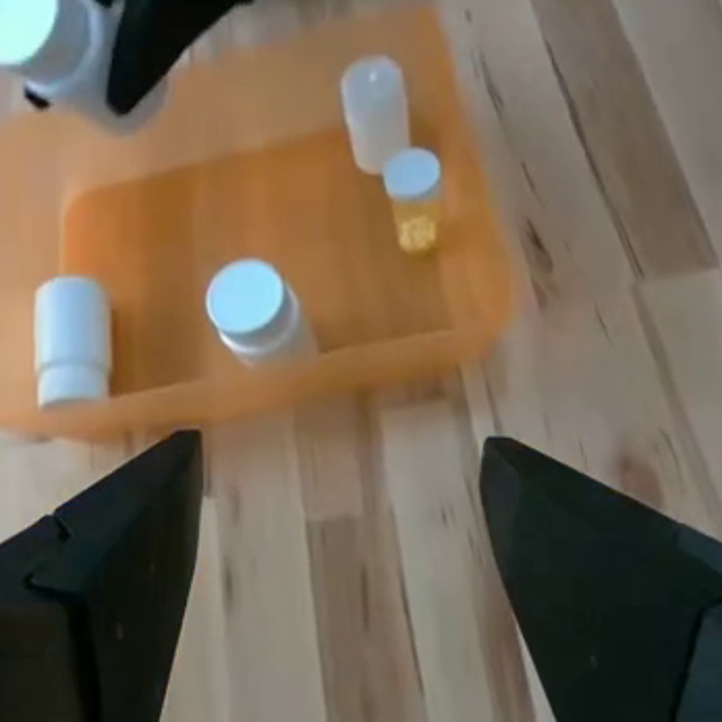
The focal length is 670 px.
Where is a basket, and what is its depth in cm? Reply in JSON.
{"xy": [245, 391], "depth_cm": 32.4}
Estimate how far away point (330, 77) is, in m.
0.38
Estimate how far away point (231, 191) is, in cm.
40.9
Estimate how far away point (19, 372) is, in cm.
33.1
